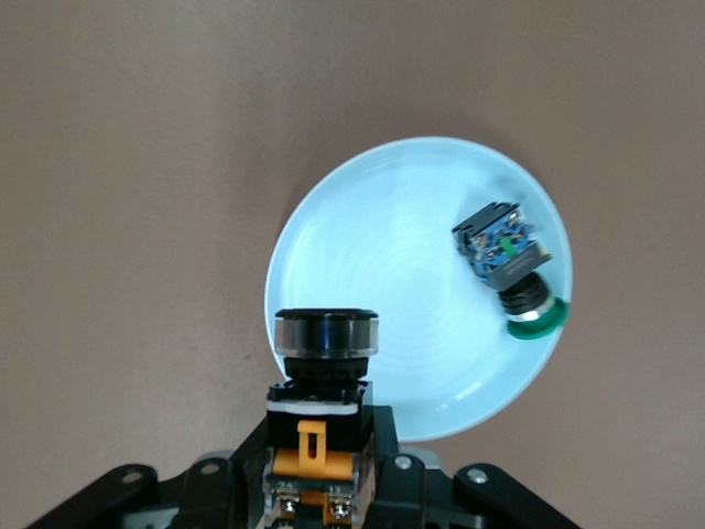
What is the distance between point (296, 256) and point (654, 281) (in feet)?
0.81

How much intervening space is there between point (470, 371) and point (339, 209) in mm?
140

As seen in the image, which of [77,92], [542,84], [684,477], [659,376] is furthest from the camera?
[684,477]

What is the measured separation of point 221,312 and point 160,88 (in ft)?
0.41

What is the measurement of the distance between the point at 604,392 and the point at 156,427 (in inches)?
12.13

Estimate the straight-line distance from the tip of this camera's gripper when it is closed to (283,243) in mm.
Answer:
106

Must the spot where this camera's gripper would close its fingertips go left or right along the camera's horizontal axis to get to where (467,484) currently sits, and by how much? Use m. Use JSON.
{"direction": "right", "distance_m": 0.038}

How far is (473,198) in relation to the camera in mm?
252

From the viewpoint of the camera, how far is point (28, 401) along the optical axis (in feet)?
0.81

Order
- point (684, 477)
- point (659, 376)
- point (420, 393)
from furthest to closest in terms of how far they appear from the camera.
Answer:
point (684, 477), point (659, 376), point (420, 393)

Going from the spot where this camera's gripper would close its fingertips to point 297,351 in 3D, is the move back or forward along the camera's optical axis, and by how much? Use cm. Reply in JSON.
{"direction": "back", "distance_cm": 3.2}

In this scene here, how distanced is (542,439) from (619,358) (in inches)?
3.16

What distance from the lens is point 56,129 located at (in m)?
0.21

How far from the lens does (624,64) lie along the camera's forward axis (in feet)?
0.82

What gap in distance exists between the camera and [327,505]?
12.3 cm

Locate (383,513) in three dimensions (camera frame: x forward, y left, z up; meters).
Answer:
(0.089, -0.006, -0.051)

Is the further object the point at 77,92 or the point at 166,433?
the point at 166,433

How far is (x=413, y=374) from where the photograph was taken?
277 mm

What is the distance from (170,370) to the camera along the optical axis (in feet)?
0.83

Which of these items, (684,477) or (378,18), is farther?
(684,477)

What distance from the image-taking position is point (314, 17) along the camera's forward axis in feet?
0.72

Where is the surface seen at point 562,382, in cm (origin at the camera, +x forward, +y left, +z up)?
(30.2, -14.7, -8.1)

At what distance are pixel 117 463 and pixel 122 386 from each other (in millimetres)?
54

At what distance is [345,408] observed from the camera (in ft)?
0.41

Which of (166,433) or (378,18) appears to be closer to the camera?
(378,18)

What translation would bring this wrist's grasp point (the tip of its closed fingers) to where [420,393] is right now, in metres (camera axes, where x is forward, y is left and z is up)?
(0.118, -0.053, -0.020)

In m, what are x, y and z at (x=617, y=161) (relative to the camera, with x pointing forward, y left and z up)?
(0.266, -0.164, 0.068)
